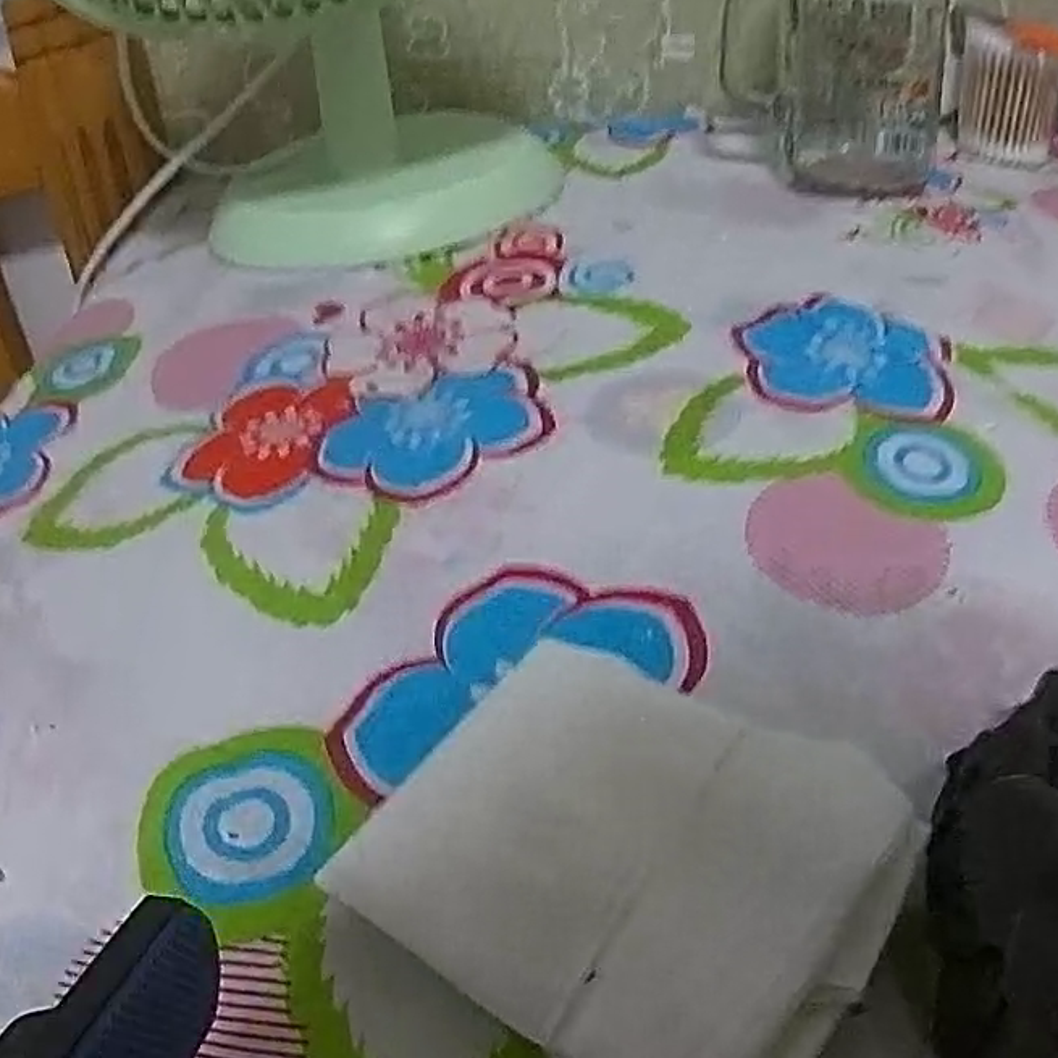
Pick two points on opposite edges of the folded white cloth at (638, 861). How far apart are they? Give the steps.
Physical size ≈ 6.8 cm
Opposite edges: (523, 1037), (735, 714)
Size in the image = √((735 - 523)² + (1037 - 714)²) = 386 px
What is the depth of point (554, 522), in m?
0.266
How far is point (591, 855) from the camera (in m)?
0.165
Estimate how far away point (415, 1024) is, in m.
0.167
